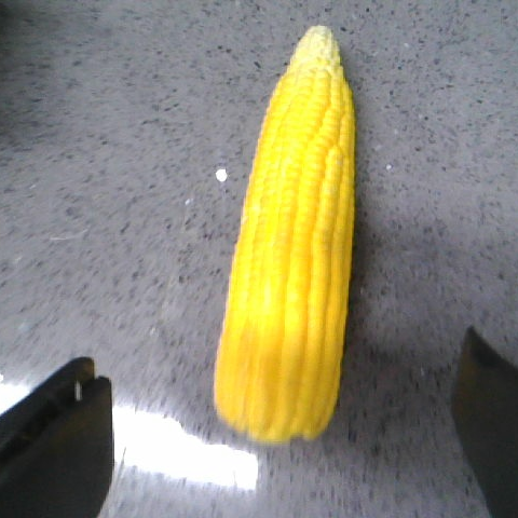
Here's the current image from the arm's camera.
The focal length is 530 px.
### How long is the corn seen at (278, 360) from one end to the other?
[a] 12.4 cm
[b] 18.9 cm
b

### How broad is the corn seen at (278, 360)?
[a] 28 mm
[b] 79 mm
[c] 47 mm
c

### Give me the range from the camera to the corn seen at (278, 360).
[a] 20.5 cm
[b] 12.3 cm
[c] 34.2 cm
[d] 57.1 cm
a

